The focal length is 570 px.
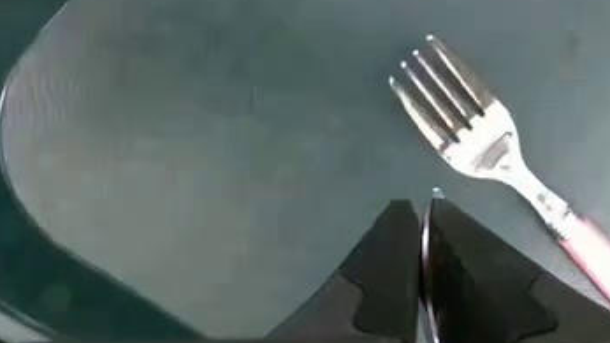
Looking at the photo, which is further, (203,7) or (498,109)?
(498,109)

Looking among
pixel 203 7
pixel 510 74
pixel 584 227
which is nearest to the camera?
pixel 203 7

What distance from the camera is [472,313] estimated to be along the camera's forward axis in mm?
73

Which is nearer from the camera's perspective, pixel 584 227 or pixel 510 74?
pixel 510 74

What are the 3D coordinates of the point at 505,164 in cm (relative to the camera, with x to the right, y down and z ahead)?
(7.4, -0.3, 20.2)

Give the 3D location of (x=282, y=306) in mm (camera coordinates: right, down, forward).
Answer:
(-7, 47, 207)

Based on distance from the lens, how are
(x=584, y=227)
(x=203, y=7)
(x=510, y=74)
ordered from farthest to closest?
(x=584, y=227) > (x=510, y=74) > (x=203, y=7)

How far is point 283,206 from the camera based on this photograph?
19.6 centimetres

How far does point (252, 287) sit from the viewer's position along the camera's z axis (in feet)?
0.667

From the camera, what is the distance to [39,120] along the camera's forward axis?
0.579 feet

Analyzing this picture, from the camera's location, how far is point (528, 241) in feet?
0.703

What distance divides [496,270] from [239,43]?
124 millimetres

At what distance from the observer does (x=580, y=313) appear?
2.42 inches

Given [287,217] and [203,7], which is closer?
[203,7]

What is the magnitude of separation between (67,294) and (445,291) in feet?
0.462

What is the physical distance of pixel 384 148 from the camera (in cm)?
19.4

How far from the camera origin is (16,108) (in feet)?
0.573

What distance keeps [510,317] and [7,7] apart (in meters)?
0.152

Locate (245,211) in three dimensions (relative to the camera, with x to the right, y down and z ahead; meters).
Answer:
(-0.019, 0.013, 0.194)

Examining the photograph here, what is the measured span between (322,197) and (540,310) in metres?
0.136

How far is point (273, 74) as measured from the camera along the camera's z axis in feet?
0.595

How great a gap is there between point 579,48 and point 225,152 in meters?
0.129

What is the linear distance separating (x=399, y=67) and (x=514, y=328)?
0.136 meters
